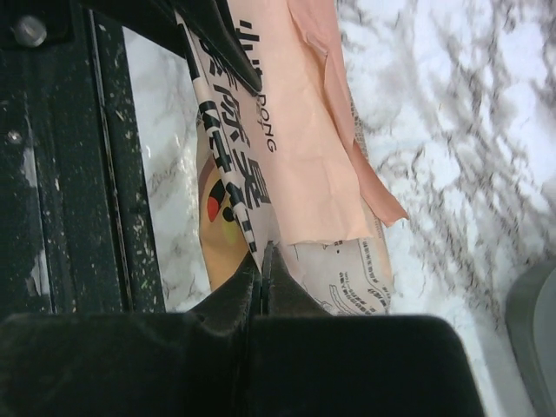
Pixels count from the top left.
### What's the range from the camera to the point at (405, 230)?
0.292m

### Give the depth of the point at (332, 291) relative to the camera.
0.188m

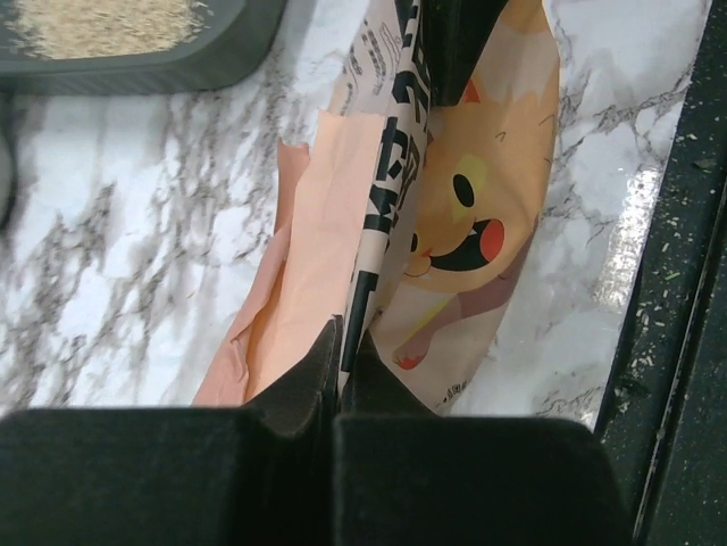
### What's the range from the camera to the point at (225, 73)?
0.315m

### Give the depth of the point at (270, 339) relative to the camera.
0.172m

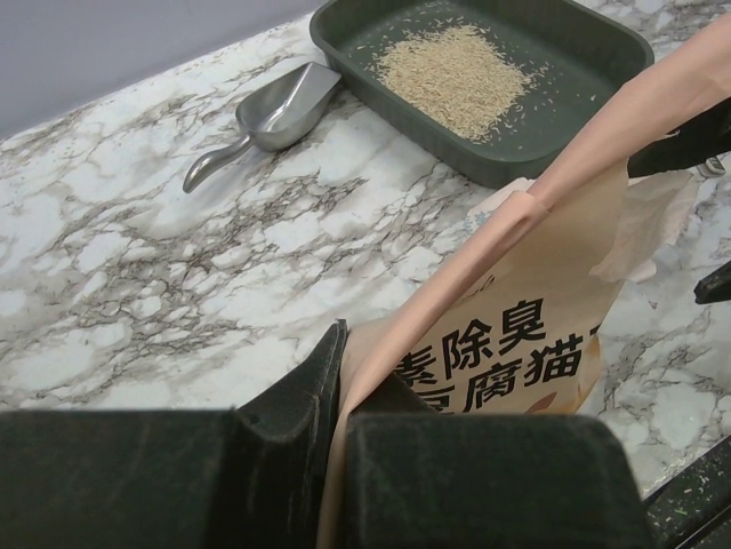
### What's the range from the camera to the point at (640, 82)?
0.113m

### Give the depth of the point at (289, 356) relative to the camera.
0.399m

